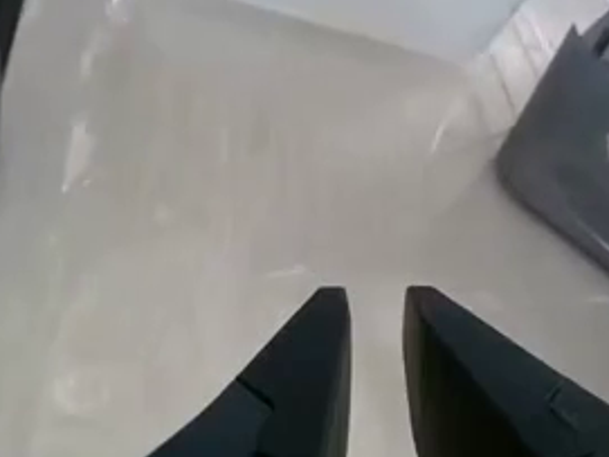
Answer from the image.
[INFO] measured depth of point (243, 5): 37 centimetres
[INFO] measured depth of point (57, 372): 23 centimetres
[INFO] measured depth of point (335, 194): 31 centimetres
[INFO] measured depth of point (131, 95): 31 centimetres
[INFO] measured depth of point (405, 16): 38 centimetres
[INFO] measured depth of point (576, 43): 29 centimetres
